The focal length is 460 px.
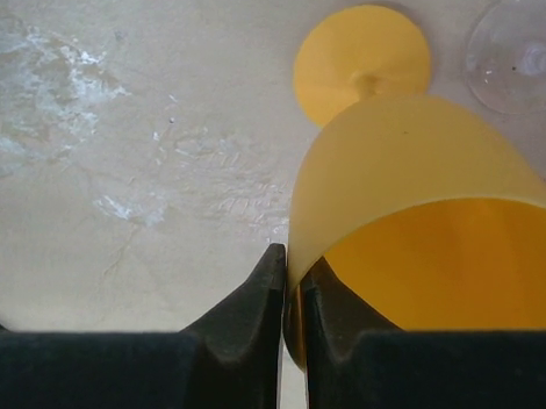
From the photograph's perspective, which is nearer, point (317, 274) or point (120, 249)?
point (317, 274)

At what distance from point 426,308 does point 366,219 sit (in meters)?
0.07

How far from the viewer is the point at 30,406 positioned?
32 mm

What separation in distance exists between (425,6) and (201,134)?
0.14 metres

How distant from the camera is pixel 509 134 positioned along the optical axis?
266 mm

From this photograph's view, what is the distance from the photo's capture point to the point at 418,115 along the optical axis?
12.9 cm

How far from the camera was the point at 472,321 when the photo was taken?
0.14 m

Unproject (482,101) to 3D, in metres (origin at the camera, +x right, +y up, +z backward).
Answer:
(0.122, 0.060, -0.259)

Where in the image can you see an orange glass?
(439, 244)

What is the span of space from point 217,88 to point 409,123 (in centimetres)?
16.0

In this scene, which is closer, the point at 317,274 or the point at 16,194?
the point at 317,274

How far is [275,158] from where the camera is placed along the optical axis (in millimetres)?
279

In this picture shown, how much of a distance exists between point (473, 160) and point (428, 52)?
0.16 metres

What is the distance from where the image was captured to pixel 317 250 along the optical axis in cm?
10.5

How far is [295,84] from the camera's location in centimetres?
25.9

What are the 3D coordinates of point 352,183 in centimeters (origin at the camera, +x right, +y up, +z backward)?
(2.0, 0.5, -11.3)

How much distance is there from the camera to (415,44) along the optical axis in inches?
9.65

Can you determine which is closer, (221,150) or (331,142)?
(331,142)
